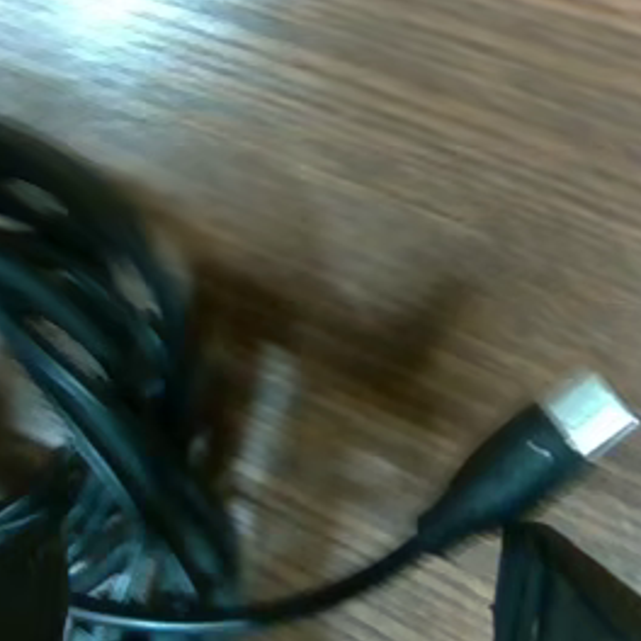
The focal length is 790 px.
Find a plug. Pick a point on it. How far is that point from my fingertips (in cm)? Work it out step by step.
Where the fingertips would meet: at (291, 559), depth ≈ 9.5 cm
Plug: at (574, 426), depth ≈ 10.7 cm
Ahead = object depth − fingertip depth = 10.7 − 9.5 = 1.2 cm
Right of the fingertips ≈ 3.9 cm
Down from the fingertips ≈ -1.3 cm
Total distance = √(ahead² + right² + down²) = √(1.2² + 3.9² + (-1.3)²) = 4.3 cm
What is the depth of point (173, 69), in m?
0.128
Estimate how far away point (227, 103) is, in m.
0.126
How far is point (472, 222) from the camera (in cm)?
11.5
